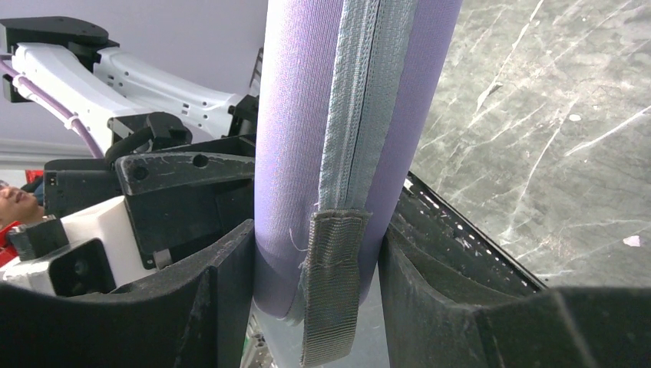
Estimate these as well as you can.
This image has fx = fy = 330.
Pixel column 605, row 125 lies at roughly 26.4 centimetres from the camera.
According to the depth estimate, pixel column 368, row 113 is 9.0 centimetres from the camera.
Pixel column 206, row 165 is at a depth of 19.8 centimetres.
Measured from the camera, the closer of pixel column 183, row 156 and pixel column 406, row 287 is pixel column 406, row 287.
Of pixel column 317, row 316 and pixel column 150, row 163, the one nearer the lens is pixel column 317, row 316.
